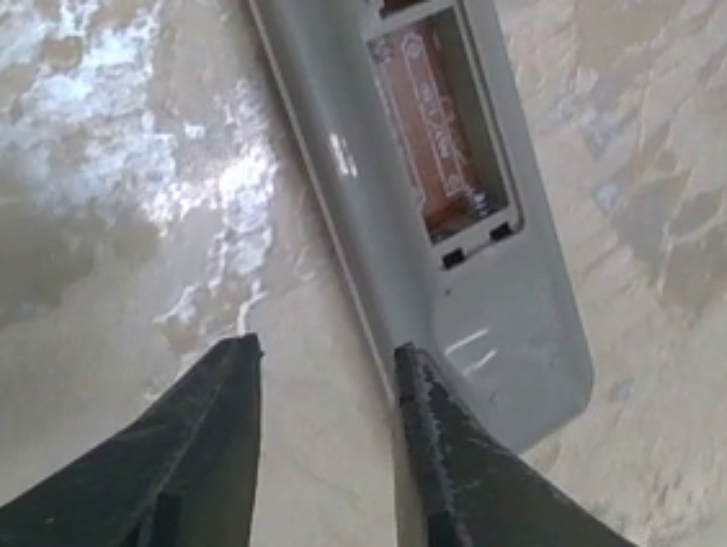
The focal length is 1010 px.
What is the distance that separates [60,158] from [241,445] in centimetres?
8.6

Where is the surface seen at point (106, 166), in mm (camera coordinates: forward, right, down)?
(195, -50, -21)

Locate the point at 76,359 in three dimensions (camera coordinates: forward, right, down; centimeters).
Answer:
(20.0, -5.7, 1.7)

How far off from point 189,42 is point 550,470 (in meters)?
0.144

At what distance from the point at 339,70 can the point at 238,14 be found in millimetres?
26

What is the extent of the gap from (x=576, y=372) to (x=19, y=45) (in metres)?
0.141

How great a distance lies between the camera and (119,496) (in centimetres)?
8.9

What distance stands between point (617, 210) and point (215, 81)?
113 millimetres

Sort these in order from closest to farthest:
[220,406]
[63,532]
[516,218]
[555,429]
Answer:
[63,532], [220,406], [516,218], [555,429]

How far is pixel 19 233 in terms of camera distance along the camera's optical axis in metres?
0.190

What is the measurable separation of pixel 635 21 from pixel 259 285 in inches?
4.62

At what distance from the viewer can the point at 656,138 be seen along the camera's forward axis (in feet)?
0.851

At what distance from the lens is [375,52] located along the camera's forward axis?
0.639ft

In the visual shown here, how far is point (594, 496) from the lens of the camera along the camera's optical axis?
27.4 centimetres

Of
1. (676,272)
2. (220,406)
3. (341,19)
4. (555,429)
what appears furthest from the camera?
(676,272)

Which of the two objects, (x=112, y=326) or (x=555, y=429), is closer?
(x=112, y=326)

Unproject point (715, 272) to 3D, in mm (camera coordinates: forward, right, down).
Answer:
(279, 98, -1)

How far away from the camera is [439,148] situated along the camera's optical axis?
0.209 m

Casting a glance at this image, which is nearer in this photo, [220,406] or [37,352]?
[220,406]

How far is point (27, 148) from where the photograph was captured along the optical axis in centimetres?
18.8

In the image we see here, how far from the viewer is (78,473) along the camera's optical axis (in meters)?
0.095

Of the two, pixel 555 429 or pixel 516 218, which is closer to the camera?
pixel 516 218

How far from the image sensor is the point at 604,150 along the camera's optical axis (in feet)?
0.828
